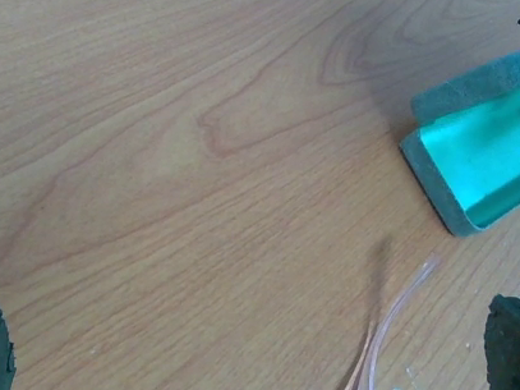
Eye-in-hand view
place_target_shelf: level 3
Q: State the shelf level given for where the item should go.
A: Level 3
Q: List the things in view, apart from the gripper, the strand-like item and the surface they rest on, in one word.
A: Container
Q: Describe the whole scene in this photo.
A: A wooden surface with visible grain fills most of the view. At the right is an open container with a dark teal outside and a bright turquoise inside, and a thin, clear, strand-like item lies near the bottom. Dark gripper parts show at the lower left and right edges.
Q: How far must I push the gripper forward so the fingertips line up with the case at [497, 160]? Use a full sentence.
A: Along where the gripper points, the separation between its tips and the case at [497, 160] is 214mm.
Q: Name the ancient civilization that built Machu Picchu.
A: The Inca
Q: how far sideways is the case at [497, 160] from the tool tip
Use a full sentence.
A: Seen from the wrist camera, the case at [497, 160] is offset from the fingertips by 162mm to the right.
